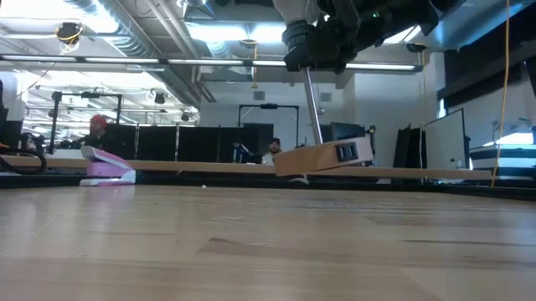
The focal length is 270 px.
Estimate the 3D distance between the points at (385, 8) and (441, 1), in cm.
8.6
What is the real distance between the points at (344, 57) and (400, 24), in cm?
9.9
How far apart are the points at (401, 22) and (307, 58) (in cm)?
13.7
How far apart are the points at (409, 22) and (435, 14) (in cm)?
3.3
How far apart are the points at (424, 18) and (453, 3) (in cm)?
4.4
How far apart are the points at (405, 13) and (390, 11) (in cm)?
2.1
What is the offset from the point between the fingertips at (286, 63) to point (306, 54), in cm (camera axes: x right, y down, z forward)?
2.7, -0.3, -3.2
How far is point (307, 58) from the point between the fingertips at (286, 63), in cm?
4.3
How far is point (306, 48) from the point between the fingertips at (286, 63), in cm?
4.3
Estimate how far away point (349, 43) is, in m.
0.347
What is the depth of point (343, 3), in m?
0.320
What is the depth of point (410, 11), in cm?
37.3
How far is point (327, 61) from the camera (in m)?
0.435
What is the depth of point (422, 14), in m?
0.379
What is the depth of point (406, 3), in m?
0.370
